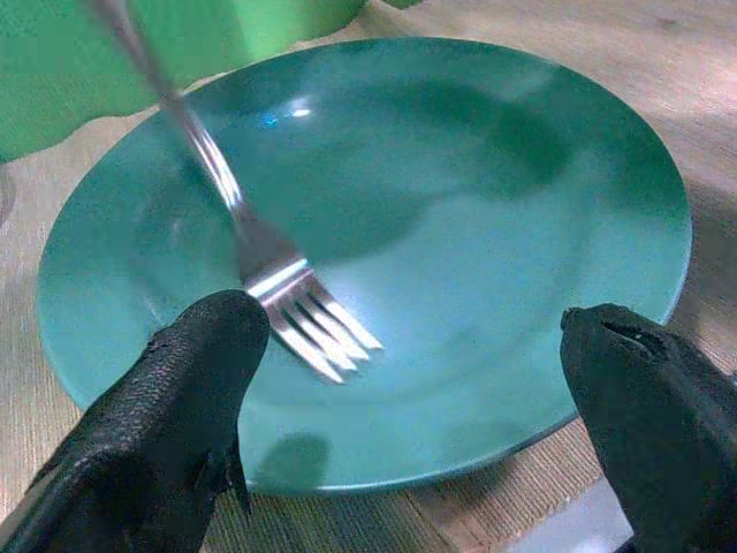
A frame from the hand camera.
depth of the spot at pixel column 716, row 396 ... 6.5 cm.
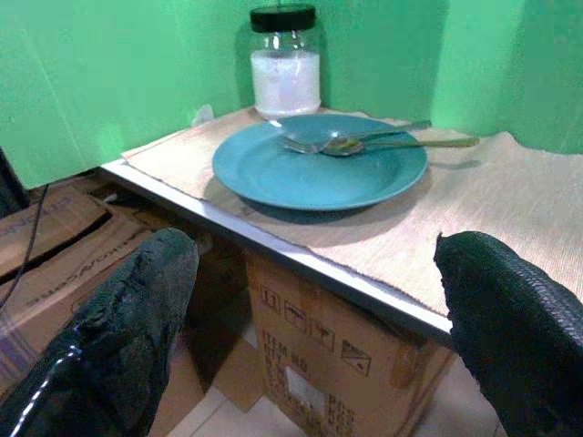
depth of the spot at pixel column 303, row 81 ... 55.1 cm.
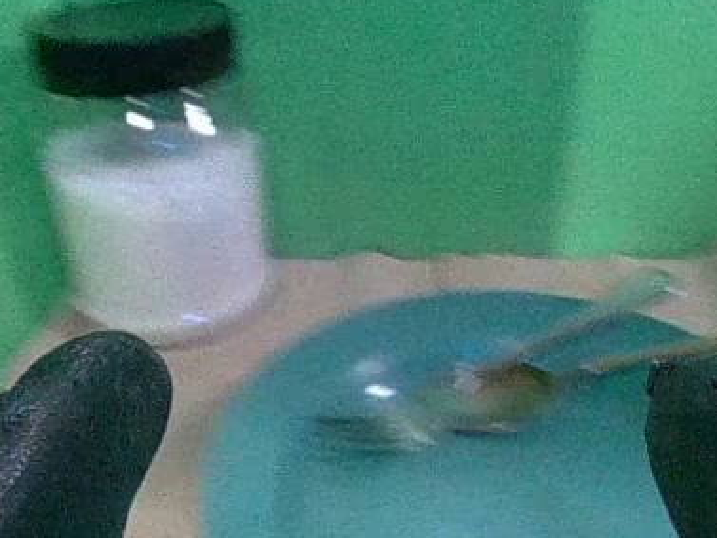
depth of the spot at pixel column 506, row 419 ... 32.2 cm.
